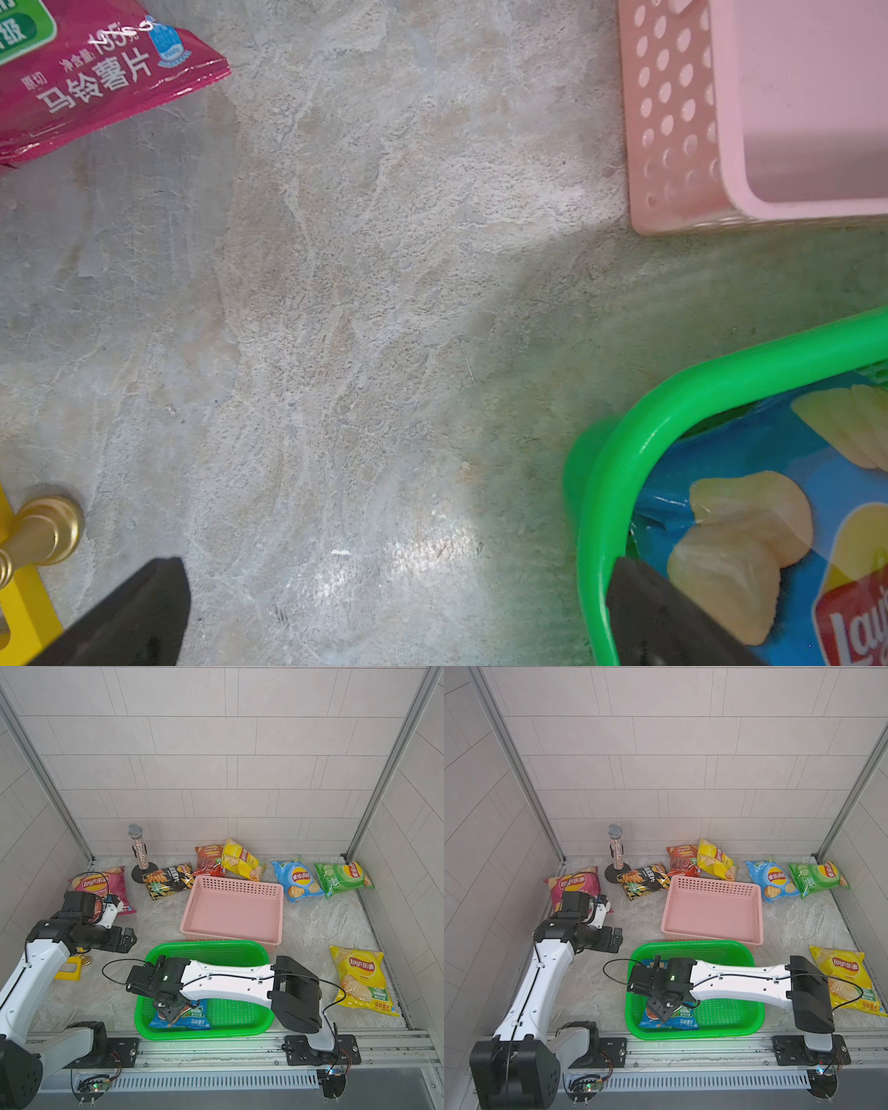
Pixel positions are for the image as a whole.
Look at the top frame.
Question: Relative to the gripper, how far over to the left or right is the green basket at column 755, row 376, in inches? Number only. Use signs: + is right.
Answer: +4.8

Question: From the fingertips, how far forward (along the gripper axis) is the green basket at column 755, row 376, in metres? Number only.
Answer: 0.069

